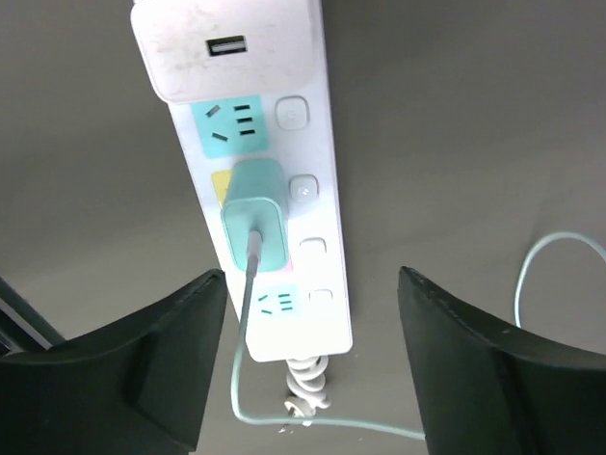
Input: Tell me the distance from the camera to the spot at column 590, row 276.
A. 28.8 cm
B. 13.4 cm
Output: A. 28.8 cm
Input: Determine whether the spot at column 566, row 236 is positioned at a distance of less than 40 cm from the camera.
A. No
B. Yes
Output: B. Yes
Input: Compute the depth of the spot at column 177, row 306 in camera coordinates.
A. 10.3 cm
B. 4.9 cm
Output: A. 10.3 cm
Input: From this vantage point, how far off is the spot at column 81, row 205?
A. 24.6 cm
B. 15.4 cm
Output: A. 24.6 cm
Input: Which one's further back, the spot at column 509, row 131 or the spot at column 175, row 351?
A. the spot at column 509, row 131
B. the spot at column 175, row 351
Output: A. the spot at column 509, row 131
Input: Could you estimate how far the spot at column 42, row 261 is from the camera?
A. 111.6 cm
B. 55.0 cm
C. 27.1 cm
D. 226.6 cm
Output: C. 27.1 cm
